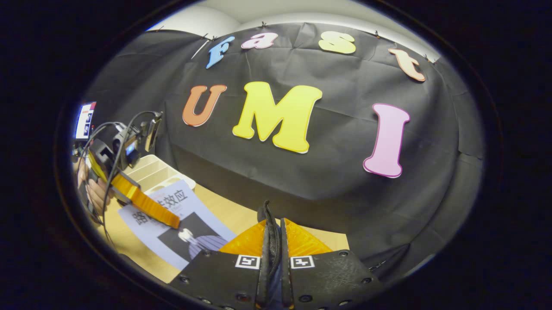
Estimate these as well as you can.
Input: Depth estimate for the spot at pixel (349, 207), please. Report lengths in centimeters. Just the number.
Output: 48.5
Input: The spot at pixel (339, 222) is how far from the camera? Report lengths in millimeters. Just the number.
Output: 527
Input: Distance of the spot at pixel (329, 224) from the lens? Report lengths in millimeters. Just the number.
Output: 550
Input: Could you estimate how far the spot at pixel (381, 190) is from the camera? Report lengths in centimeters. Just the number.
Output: 41.2
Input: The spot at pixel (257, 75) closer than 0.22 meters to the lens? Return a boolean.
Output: False
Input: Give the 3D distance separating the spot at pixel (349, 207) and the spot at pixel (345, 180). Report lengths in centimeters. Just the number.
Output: 13.8
